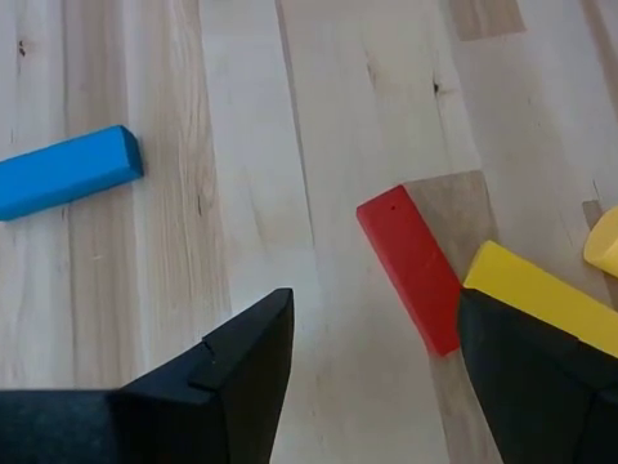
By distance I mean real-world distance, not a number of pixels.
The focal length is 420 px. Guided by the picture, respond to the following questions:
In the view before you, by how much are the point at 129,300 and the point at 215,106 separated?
108mm

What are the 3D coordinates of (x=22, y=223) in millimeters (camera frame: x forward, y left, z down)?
(222, 146, -4)

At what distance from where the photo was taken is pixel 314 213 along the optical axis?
207 mm

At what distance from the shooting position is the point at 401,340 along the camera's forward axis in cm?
18.9

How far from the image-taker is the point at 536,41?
0.22 m

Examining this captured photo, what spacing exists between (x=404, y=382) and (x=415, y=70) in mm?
159

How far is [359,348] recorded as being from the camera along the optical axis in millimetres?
190

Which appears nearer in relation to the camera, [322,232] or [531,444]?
[531,444]

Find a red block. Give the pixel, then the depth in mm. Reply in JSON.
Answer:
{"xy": [411, 267], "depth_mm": 182}

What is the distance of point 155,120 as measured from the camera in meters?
0.23

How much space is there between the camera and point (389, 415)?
0.18 meters

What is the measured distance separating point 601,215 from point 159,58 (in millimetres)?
246

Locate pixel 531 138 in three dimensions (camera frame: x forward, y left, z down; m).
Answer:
(0.205, -0.113, -0.048)

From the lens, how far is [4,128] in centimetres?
23.6

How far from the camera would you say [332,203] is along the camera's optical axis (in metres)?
0.21

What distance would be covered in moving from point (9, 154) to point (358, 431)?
0.23 metres

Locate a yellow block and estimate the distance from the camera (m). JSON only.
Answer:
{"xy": [554, 307], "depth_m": 0.171}

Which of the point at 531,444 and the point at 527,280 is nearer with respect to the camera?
the point at 531,444

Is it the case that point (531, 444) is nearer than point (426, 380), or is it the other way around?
point (531, 444)
